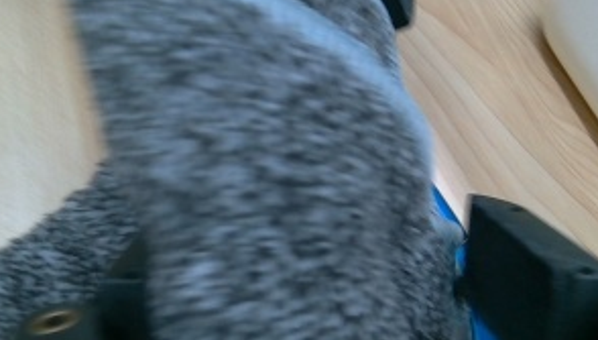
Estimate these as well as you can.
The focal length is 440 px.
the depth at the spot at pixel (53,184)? 0.125 metres
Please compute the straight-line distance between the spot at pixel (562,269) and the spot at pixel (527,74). 0.173 metres
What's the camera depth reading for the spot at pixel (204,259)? 0.061 metres
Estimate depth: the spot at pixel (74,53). 0.151 metres
